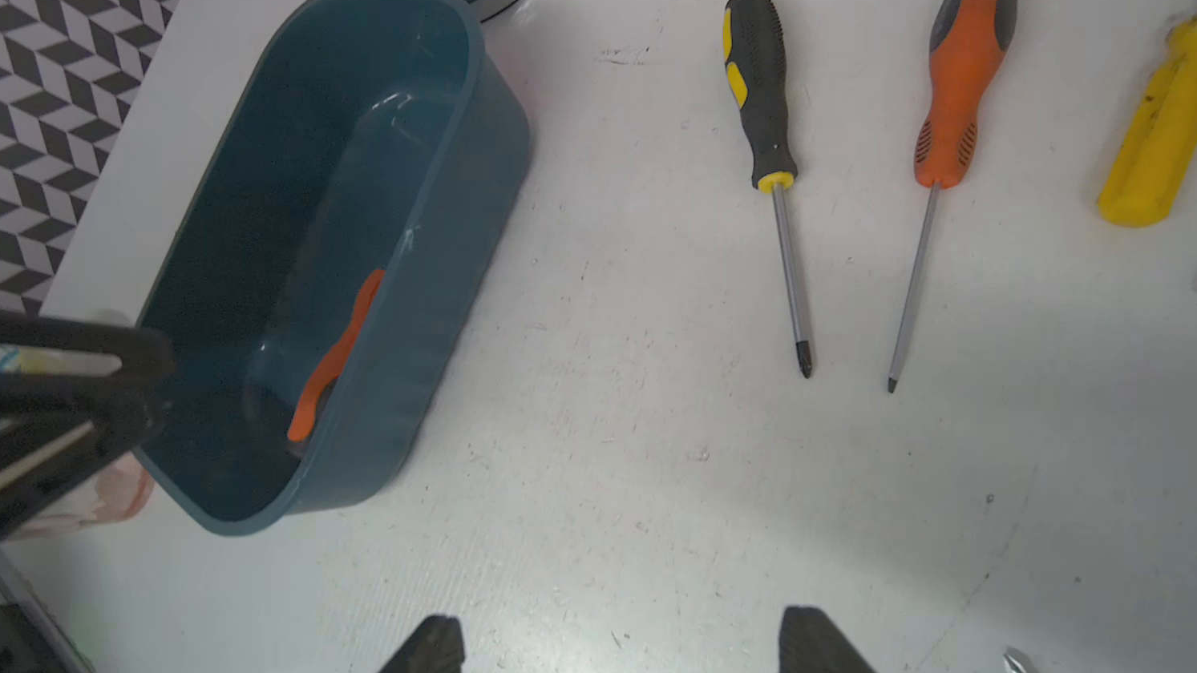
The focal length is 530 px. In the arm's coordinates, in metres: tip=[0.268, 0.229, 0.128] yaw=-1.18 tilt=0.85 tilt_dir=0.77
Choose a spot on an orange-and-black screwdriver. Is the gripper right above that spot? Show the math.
Orange-and-black screwdriver: at (976, 16)
Spot straight below the gripper: (725, 568)
Offset right in the picture ≈ 0.103 m
Offset up in the picture ≈ 0.174 m
Picture right, in the arm's axes = (cos(yaw), sin(yaw)) = (cos(-1.18), sin(-1.18)) = (0.381, -0.925)
Picture up, in the arm's axes = (-sin(yaw), cos(yaw)) = (0.925, 0.381)
Move = offset right · picture right + offset up · picture up = 0.103 · (0.381, -0.925) + 0.174 · (0.925, 0.381) = (0.200, -0.029) m
Goal = tip + move = (0.268, 0.229) + (0.200, -0.029) = (0.468, 0.200) m
Length of the move = √(0.200² + (-0.029)²) = 0.202 m
Lined up (within 0.02 m)? 0.202 ≥ 0.02, so no
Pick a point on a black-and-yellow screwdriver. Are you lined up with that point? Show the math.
Black-and-yellow screwdriver: at (752, 26)
Spot straight below the gripper: (725, 568)
Offset right in the picture ≈ 0.030 m
Offset up in the picture ≈ 0.197 m
Picture right, in the arm's axes = (cos(yaw), sin(yaw)) = (cos(-1.18), sin(-1.18)) = (0.381, -0.925)
Picture up, in the arm's axes = (-sin(yaw), cos(yaw)) = (0.925, 0.381)
Move = offset right · picture right + offset up · picture up = 0.030 · (0.381, -0.925) + 0.197 · (0.925, 0.381) = (0.194, 0.047) m
Goal = tip + move = (0.268, 0.229) + (0.194, 0.047) = (0.462, 0.276) m
Length of the move = √(0.194² + 0.047²) = 0.200 m
Lined up (within 0.02 m)? 0.200 ≥ 0.02, so no
